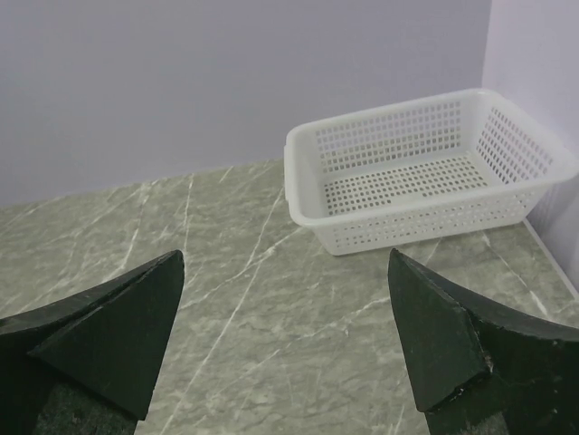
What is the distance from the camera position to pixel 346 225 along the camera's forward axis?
1.437ft

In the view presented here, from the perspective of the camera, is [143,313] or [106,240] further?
[106,240]

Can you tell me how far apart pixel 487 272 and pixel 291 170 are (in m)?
0.294

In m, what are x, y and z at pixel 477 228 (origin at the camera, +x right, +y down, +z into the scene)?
(0.248, 0.017, 0.486)

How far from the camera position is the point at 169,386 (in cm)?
42.4

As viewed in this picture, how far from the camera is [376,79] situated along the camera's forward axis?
65.4cm

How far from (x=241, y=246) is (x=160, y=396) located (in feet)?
0.795

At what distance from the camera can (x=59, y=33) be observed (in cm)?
61.2

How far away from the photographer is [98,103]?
0.697 m

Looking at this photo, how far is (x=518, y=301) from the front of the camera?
16.13 inches

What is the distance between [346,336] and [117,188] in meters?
0.644

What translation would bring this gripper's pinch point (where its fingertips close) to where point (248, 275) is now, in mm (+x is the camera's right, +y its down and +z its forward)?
(-67, 69, 381)

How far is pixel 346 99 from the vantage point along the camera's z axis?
68.1 centimetres

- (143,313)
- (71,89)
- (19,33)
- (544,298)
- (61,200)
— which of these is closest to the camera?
(143,313)

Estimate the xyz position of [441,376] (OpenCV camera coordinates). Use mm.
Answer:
(39, 42, 94)

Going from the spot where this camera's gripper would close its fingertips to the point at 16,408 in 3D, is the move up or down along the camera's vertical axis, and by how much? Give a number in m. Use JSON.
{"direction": "down", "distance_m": 0.017}

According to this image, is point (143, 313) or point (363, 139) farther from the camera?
point (363, 139)

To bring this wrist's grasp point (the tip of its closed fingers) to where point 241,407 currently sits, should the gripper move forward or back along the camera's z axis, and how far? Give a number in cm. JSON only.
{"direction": "forward", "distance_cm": 23.8}

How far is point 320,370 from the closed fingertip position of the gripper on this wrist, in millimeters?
297

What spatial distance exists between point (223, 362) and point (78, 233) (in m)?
0.472

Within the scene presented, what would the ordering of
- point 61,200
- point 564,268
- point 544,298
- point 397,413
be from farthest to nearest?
point 61,200, point 564,268, point 544,298, point 397,413

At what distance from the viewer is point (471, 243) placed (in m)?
0.485

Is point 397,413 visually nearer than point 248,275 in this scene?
Yes

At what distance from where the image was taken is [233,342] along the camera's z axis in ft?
1.477

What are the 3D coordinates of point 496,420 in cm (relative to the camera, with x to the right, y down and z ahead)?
(4.0, 4.1, 7.1)

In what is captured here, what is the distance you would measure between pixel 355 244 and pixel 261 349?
0.184m
